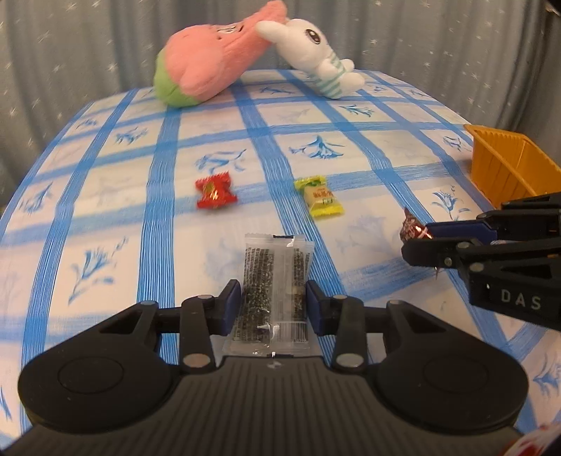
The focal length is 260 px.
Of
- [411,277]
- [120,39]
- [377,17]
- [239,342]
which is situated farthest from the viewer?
[377,17]

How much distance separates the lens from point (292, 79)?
48.6 centimetres

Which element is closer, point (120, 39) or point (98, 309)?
point (98, 309)

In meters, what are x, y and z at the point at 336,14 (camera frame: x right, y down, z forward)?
(0.153, -0.501, 0.473)

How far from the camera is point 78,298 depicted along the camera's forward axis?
6.07 inches

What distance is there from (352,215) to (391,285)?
7.1 cm

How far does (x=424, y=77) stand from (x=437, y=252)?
82.4 centimetres

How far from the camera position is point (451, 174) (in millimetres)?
273

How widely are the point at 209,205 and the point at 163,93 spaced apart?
0.821 ft

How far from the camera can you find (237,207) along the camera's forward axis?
0.223 m

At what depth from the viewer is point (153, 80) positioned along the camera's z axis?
1.680 ft

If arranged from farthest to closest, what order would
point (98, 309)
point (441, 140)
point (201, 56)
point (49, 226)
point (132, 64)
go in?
1. point (132, 64)
2. point (441, 140)
3. point (201, 56)
4. point (49, 226)
5. point (98, 309)

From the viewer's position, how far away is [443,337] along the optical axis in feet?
0.199

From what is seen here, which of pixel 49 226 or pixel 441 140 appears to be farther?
pixel 441 140

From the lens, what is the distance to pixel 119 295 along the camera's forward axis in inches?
6.34

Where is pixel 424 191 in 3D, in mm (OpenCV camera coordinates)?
(163, -33, 248)

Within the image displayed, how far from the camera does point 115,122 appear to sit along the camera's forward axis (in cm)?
35.3

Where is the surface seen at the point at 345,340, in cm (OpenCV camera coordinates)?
(2.1, 3.5, 6.9)

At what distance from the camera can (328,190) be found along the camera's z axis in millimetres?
228

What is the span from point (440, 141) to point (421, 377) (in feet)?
1.293

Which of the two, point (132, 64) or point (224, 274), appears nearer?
point (224, 274)

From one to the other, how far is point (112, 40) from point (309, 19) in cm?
47.4

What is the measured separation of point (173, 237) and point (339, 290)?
0.132 metres
